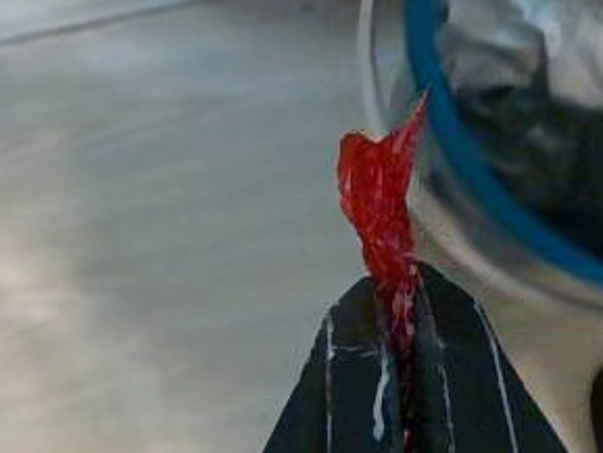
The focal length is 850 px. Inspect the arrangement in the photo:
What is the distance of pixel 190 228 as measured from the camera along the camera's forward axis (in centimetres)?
63.9

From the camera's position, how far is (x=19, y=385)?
620mm

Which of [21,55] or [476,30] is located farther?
[21,55]

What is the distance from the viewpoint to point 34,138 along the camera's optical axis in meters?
0.644

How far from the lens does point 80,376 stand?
0.622 meters

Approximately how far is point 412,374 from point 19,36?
0.634 m

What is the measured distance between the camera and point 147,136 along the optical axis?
25.51 inches

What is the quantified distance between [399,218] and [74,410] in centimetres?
56.5

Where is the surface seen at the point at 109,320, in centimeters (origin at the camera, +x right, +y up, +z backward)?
(-13.9, -6.7, -62.8)

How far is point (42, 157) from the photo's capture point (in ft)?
2.108

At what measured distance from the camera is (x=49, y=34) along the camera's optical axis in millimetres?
657

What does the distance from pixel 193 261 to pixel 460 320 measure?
1.818ft

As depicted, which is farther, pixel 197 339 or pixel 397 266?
pixel 197 339

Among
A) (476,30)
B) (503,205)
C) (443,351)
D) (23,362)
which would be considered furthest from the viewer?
(23,362)

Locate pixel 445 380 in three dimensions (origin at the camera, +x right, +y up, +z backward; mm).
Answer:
(14, -15, -82)

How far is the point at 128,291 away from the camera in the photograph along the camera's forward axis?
0.631 m

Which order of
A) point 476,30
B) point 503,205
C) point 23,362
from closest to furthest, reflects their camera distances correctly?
point 503,205 → point 476,30 → point 23,362

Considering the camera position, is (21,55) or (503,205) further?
(21,55)

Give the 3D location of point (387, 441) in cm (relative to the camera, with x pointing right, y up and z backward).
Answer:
(0.8, -1.9, -7.7)

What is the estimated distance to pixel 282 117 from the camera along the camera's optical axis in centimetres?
65.5

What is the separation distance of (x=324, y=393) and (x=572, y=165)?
0.442 metres

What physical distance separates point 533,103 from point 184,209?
10.76 inches

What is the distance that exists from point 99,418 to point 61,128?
21.5 cm
